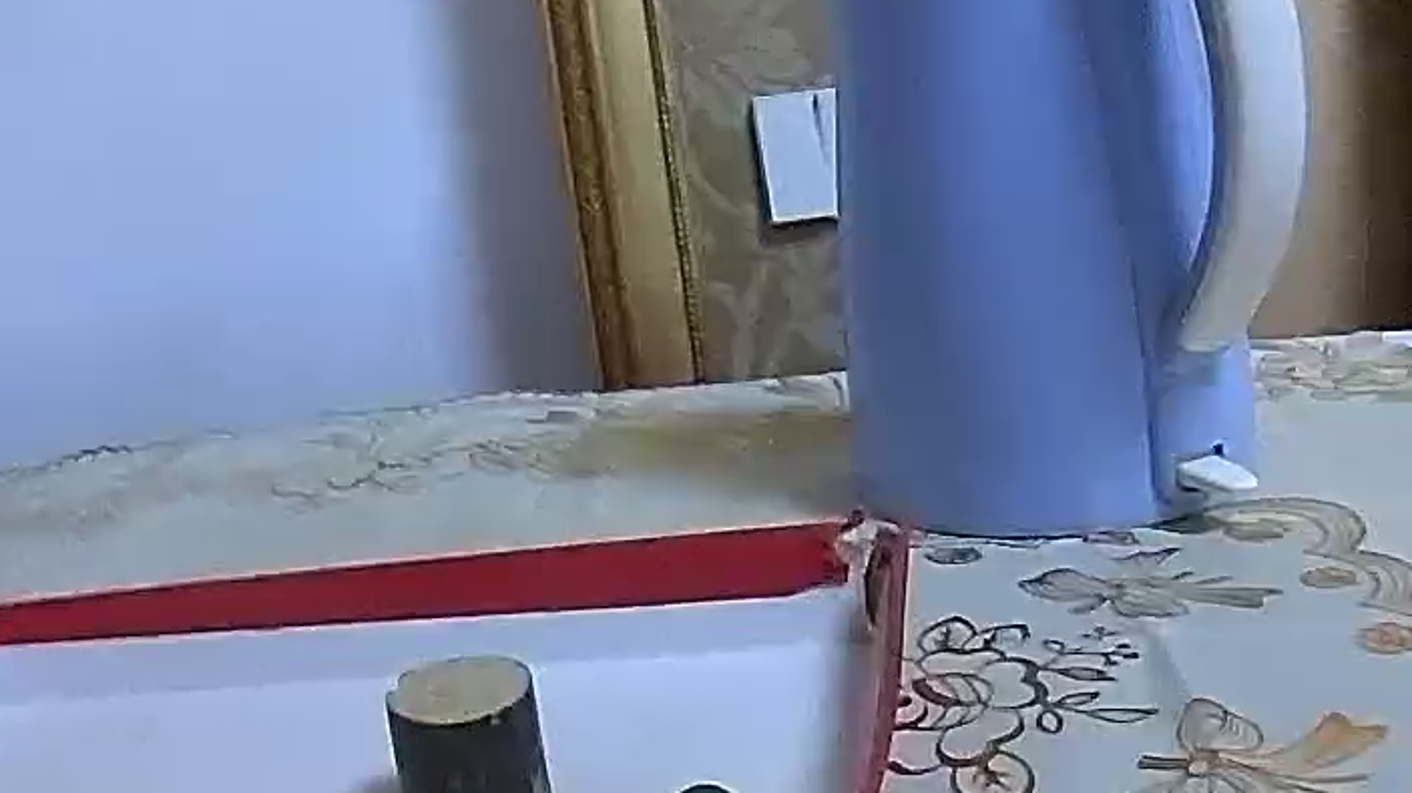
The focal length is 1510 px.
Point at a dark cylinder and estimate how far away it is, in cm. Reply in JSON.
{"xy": [464, 719], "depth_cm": 32.6}
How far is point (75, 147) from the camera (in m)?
1.05
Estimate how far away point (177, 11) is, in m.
1.02
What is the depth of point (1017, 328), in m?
0.47
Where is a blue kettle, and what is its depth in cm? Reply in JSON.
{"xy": [1067, 13], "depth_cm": 44.1}
